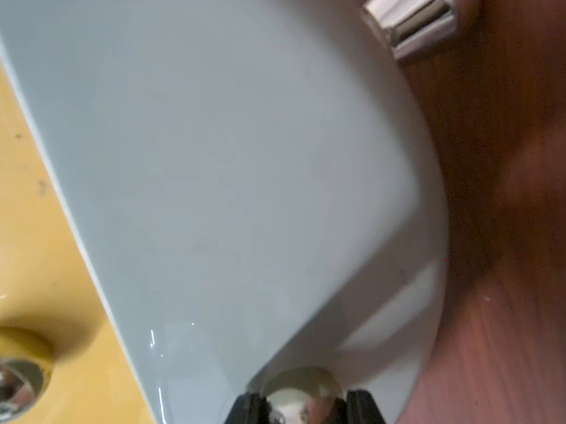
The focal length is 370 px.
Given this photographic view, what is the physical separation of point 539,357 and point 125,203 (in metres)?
0.097

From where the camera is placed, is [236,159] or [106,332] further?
[106,332]

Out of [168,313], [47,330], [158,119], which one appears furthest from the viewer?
[47,330]

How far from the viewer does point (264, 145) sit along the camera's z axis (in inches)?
2.42

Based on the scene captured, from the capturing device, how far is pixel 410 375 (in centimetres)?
9.9

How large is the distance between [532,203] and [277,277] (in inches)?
2.38

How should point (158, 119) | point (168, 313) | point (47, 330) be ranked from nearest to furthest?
point (158, 119) → point (168, 313) → point (47, 330)

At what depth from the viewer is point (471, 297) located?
110 mm

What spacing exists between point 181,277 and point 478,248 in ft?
0.267

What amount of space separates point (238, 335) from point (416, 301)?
4.2 cm

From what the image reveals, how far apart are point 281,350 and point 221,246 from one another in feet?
0.101

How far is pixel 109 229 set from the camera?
0.070 m

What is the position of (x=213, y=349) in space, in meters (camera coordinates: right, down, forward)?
(-0.016, 0.029, 0.087)

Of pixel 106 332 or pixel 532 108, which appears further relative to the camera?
pixel 106 332

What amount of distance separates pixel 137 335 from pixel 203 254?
0.027 m

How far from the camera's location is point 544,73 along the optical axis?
0.243 ft

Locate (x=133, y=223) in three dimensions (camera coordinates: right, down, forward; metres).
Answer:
(-0.027, 0.002, 0.069)

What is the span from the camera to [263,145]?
0.202 ft

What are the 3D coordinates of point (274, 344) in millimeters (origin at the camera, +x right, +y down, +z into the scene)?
(-2, 29, 87)

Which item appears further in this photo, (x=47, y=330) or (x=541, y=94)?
(x=47, y=330)

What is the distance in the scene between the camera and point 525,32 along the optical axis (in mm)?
78

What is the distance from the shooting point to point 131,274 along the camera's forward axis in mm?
76

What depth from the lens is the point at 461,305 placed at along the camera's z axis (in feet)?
0.379
